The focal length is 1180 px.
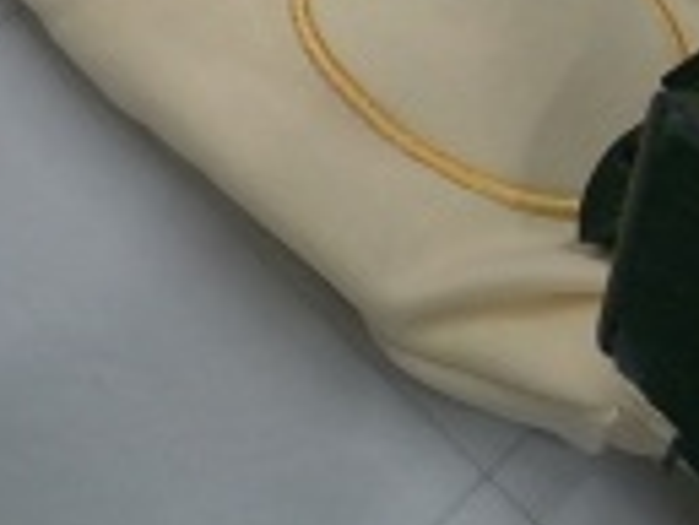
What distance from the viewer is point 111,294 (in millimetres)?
153

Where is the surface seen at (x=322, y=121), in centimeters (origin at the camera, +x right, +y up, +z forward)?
(-0.4, 1.7, 14.8)

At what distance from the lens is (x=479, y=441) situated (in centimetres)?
15.9

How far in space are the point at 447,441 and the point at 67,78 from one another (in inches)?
2.85

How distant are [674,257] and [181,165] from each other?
8.5 centimetres

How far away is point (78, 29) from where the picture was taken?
156 millimetres

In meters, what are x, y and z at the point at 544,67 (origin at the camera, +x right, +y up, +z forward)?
(0.024, 0.026, 0.166)

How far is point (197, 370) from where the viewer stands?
0.151 m

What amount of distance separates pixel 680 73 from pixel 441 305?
40mm

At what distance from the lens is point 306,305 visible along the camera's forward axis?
0.161 meters

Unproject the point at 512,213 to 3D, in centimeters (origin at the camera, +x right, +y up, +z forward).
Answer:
(1.8, 0.6, 15.0)

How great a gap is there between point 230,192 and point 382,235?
0.068 feet

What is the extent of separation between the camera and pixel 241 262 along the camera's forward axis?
0.161 metres

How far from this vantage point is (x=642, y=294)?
9.8 centimetres

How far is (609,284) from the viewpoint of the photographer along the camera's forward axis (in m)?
0.102

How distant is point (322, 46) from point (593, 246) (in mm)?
41

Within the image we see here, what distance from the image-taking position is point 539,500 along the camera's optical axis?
15.7 centimetres
